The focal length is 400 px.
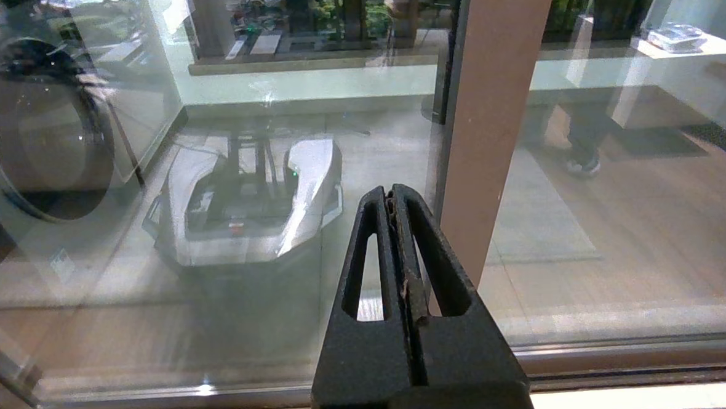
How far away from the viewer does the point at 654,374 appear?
129.9 centimetres

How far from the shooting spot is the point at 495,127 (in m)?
0.53

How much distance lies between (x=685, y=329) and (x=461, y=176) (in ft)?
3.59

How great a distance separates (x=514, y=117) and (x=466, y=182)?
115 millimetres

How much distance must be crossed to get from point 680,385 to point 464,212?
4.142 feet

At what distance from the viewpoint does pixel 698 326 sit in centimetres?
117.3

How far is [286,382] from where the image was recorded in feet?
3.77

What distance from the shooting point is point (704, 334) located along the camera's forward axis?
1.21m

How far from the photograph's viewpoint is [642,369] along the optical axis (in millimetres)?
1289

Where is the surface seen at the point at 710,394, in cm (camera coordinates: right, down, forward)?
(112.6, 61.6, 128.4)

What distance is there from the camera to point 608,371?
1.28 m

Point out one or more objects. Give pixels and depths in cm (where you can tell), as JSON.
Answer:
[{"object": "floor track", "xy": [608, 357], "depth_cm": 121.9}, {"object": "round-fronted washing machine", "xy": [35, 130]}]

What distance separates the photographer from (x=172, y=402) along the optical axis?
1.08m

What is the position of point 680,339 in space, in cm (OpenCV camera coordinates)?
(97.0, 41.1, 120.8)
